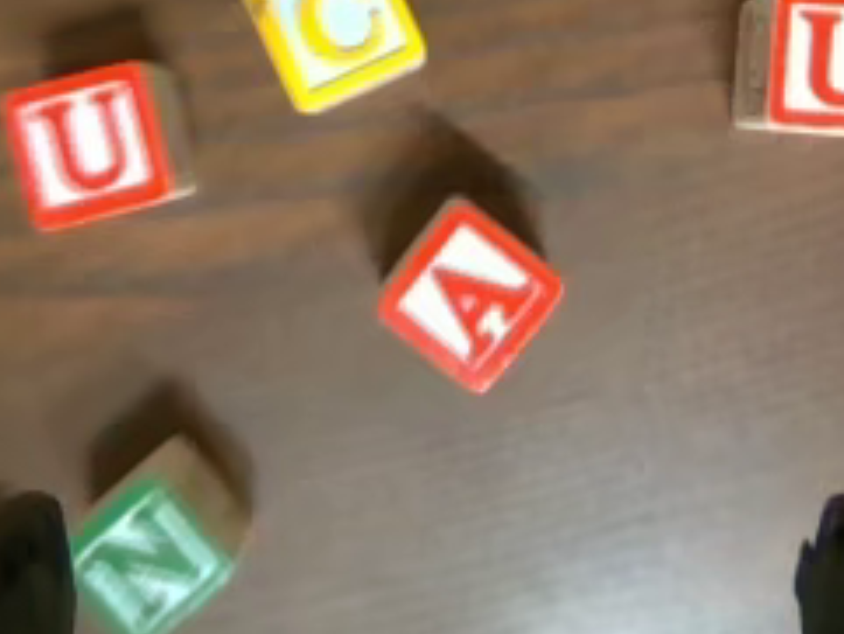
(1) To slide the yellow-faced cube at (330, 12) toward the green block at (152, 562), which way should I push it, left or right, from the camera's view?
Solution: left
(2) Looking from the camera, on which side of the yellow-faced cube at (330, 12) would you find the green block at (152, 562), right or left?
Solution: left
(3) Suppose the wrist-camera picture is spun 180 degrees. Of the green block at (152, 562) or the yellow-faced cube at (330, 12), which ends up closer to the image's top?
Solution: the green block
